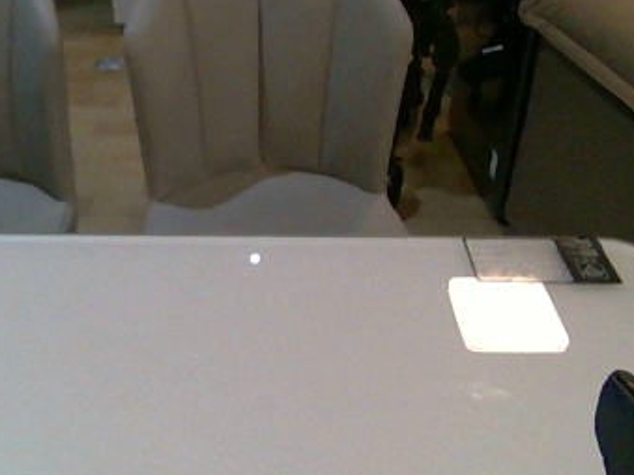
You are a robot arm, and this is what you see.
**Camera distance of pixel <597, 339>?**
I'd say 68.1 centimetres.

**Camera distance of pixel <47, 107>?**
I'd say 112.8 centimetres.

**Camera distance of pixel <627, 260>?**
I'd say 78.2 centimetres.

